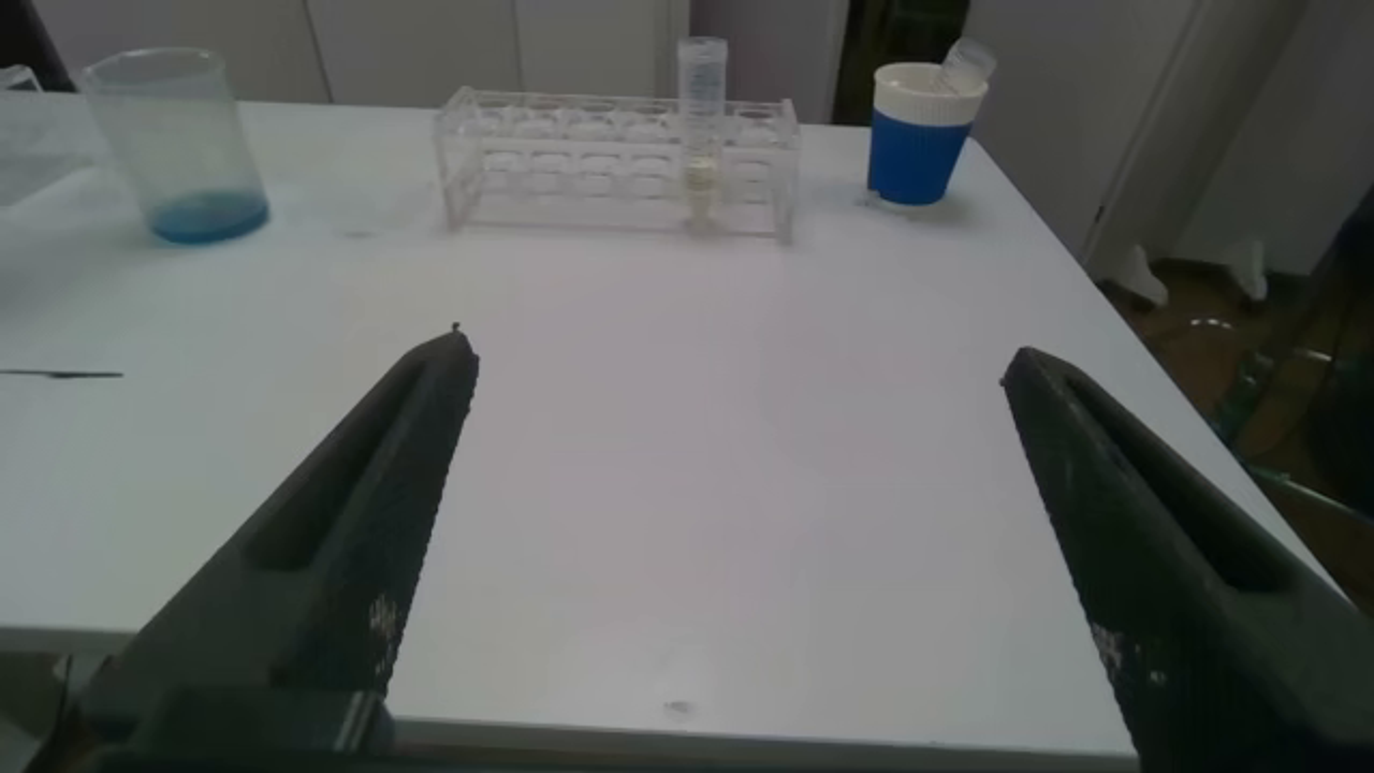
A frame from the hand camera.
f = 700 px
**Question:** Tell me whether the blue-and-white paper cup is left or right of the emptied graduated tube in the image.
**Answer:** Right

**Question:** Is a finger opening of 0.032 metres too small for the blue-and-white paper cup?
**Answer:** Yes

